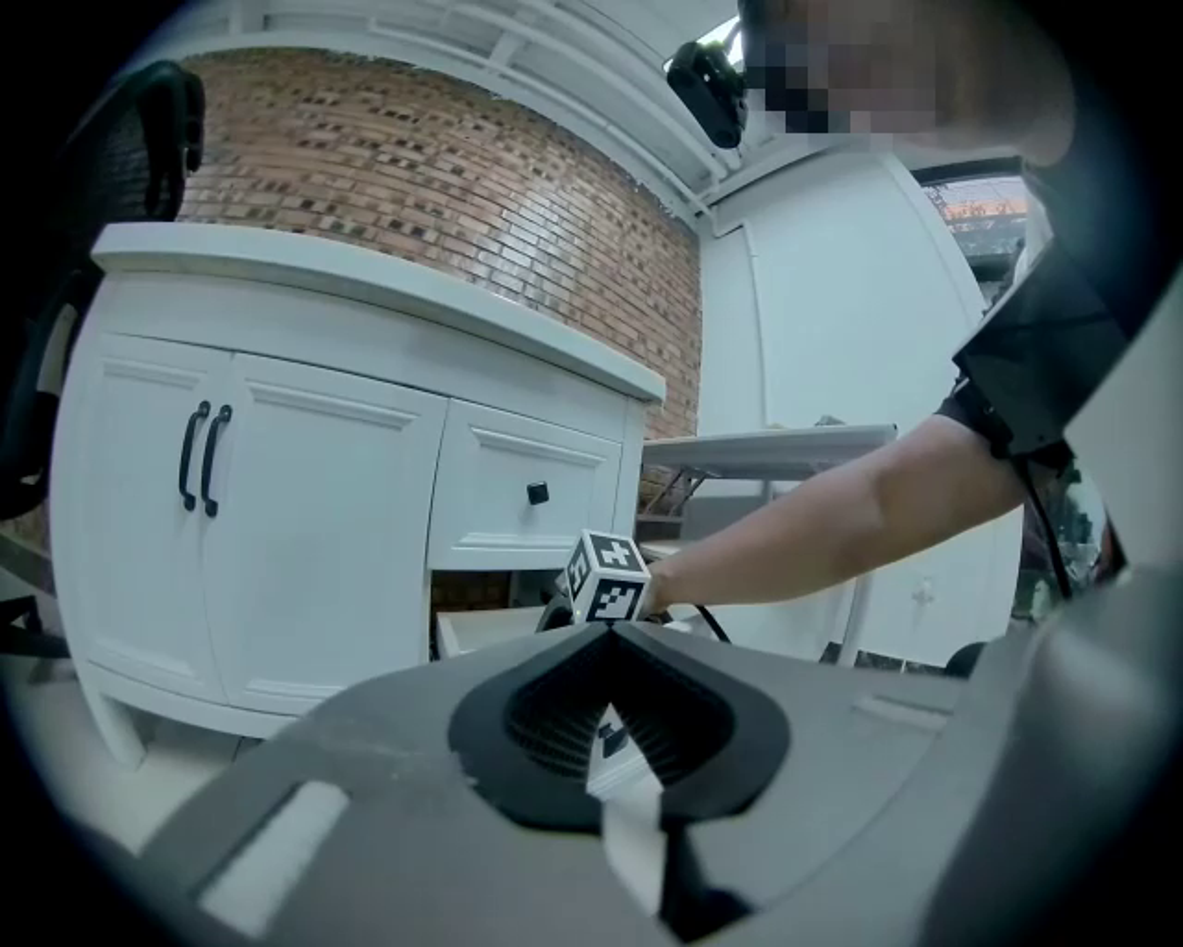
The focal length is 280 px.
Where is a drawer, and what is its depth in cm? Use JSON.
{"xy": [487, 524], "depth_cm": 36.1}
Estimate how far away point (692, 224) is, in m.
1.41
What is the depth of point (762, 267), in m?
1.14
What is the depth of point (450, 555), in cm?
33.1
